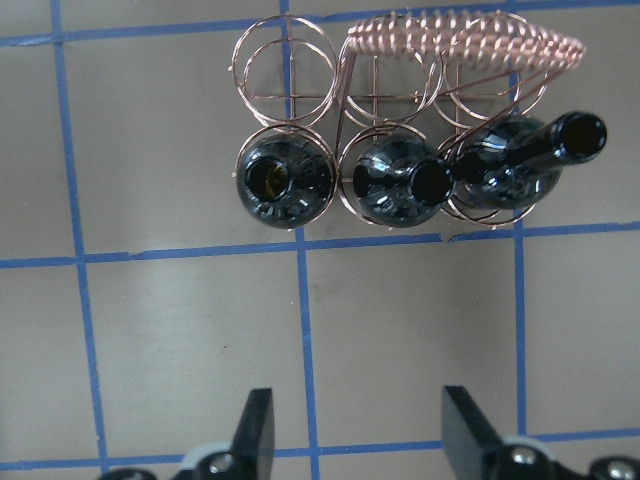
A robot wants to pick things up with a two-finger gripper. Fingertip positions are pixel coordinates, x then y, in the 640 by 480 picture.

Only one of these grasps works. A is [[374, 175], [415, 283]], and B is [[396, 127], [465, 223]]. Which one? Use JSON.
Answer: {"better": "B", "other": "slips"}

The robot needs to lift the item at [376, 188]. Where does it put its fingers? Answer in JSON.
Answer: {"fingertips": [[406, 127], [415, 237]]}

